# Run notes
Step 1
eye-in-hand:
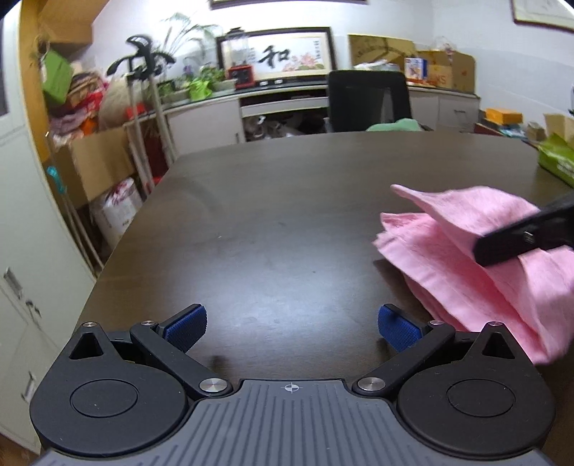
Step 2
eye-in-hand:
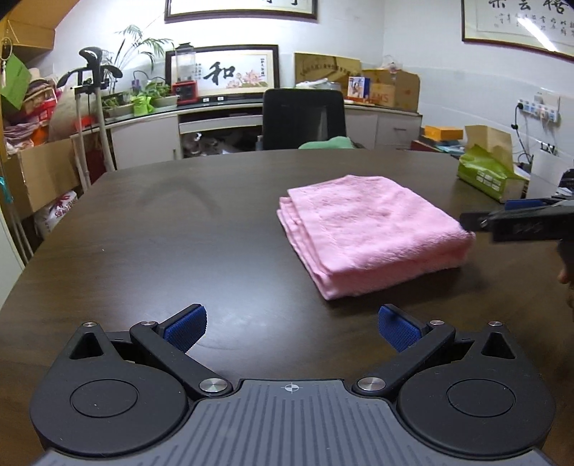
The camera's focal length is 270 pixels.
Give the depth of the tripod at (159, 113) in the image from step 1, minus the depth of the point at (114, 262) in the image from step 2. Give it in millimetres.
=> 855 millimeters
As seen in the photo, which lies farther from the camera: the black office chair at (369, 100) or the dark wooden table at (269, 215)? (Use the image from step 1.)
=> the black office chair
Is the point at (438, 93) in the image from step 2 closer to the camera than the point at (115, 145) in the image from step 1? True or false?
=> false
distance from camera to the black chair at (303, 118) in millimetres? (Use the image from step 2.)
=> around 1318 millimeters
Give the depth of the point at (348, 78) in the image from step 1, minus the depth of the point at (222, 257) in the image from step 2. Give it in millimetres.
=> 914 millimeters
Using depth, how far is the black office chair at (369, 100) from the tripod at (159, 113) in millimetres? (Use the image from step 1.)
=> around 1069 millimeters
